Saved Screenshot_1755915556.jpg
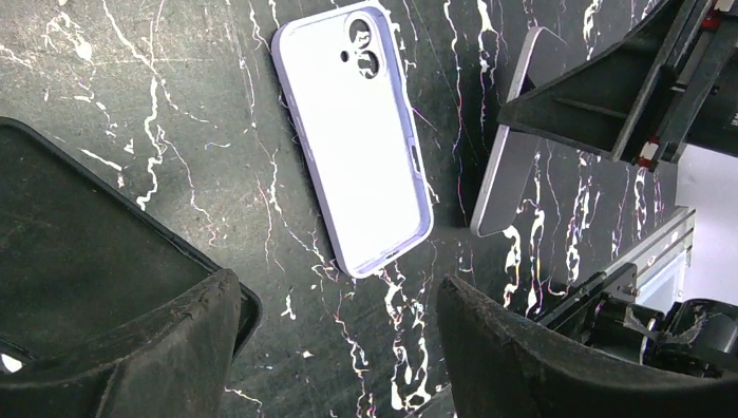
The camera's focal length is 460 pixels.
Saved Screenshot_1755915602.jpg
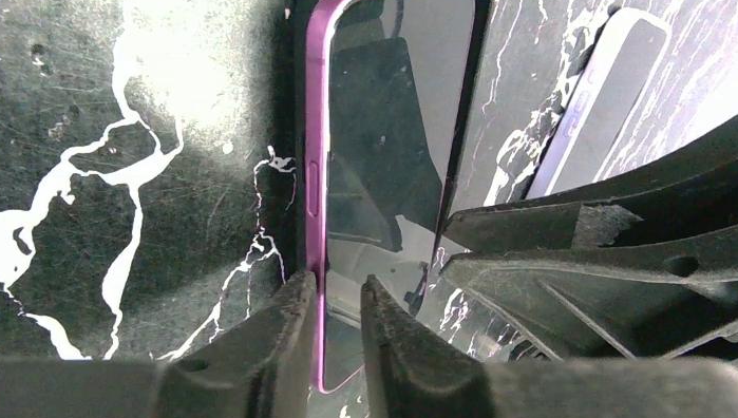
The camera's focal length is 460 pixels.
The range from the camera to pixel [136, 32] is 97 millimetres.
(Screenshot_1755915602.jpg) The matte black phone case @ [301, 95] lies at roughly 127 millimetres from the camera.
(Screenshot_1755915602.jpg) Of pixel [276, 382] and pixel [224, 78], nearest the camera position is pixel [276, 382].
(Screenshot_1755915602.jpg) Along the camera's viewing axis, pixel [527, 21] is 198 millimetres out.
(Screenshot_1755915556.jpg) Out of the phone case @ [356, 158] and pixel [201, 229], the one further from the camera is the phone case @ [356, 158].
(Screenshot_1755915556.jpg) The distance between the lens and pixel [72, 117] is 180 millimetres.
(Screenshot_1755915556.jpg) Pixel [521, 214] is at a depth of 404 millimetres.
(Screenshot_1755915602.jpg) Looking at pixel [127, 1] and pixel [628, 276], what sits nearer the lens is pixel [127, 1].
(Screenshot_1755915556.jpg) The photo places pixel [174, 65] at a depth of 204 millimetres.
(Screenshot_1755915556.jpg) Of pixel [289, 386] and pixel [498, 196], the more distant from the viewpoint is pixel [498, 196].
